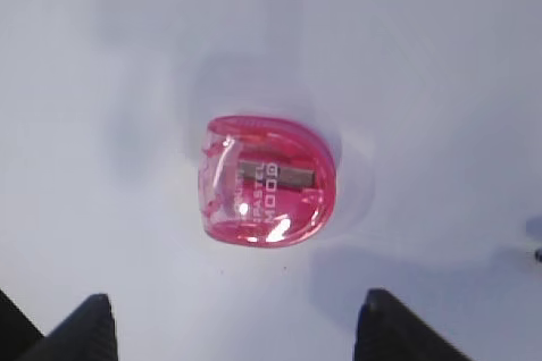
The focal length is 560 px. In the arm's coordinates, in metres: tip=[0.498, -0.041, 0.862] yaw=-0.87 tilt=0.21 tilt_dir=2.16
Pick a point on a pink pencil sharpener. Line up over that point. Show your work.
Pink pencil sharpener: pixel (266, 183)
Where the gripper would land: (262, 215)
Gap right in the picture ~ 0.001 m
Gap up in the picture ~ 0.009 m
Picture right, in the arm's axes = (cos(yaw), sin(yaw)) = (cos(-0.87), sin(-0.87)) = (0.645, -0.764)
Picture up, in the arm's axes = (-sin(yaw), cos(yaw)) = (0.764, 0.645)
Move = gap right * picture right + gap up * picture up = 0.001 * (0.645, -0.764) + 0.009 * (0.764, 0.645) = (0.008, 0.005) m
New position = tip + move = (0.498, -0.041) + (0.008, 0.005) = (0.506, -0.036) m
Length of the move = sqrt(0.008**2 + 0.005**2) = 0.009 m
Lined up to begin with (within 0.02 m)? 0.009 < 0.02, so yes
